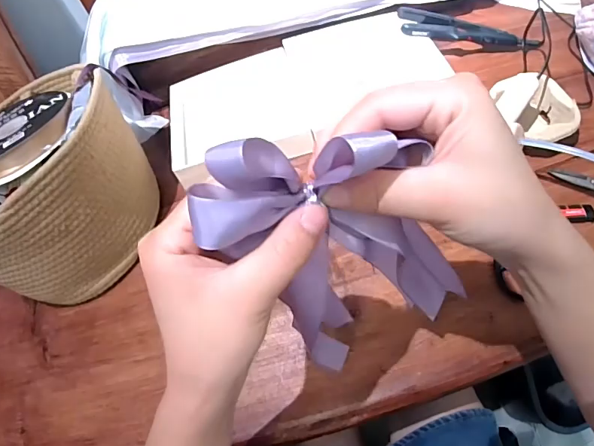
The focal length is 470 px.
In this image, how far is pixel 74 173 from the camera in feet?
1.403

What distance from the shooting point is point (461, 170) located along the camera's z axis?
18.7 centimetres

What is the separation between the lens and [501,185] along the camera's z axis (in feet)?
0.619

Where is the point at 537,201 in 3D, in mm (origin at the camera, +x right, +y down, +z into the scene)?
(112, -11, 195)

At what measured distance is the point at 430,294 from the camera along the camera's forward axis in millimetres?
342

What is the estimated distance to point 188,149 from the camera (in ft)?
2.157

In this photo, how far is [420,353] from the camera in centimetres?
41.7

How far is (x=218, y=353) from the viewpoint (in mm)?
208

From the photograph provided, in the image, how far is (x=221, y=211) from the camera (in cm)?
20.0

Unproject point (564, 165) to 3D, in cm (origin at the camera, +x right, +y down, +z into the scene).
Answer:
(31.8, -7.2, 48.4)

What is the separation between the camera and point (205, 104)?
651 mm
